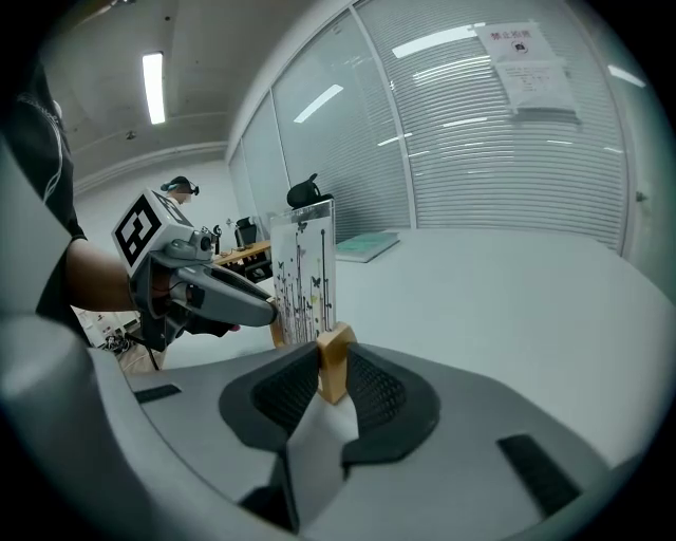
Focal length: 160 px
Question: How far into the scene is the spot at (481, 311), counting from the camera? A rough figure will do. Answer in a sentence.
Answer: Looking through the camera, the spot at (481, 311) is about 17 cm away.

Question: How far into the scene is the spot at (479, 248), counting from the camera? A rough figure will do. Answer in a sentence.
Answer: Looking through the camera, the spot at (479, 248) is about 36 cm away.

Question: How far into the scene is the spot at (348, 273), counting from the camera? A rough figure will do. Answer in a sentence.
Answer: Looking through the camera, the spot at (348, 273) is about 40 cm away.

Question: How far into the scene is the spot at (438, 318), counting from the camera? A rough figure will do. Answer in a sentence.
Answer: Looking through the camera, the spot at (438, 318) is about 19 cm away.

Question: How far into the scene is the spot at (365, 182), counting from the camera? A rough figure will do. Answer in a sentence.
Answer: Looking through the camera, the spot at (365, 182) is about 90 cm away.

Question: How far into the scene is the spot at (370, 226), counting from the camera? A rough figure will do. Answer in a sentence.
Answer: Looking through the camera, the spot at (370, 226) is about 101 cm away.

